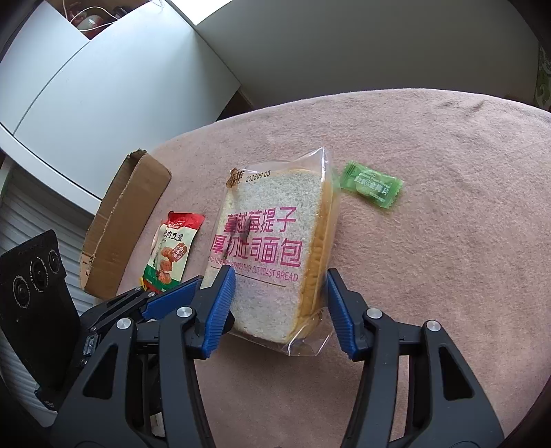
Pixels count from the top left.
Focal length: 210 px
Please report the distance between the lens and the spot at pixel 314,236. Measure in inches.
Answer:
3.9 inches
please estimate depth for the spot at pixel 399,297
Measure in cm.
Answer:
10.1 centimetres
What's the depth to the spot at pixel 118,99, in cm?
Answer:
37.1 centimetres
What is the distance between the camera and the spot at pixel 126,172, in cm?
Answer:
37.3 centimetres
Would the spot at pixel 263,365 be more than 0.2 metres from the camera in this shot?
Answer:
no
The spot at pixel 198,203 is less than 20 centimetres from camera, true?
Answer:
no
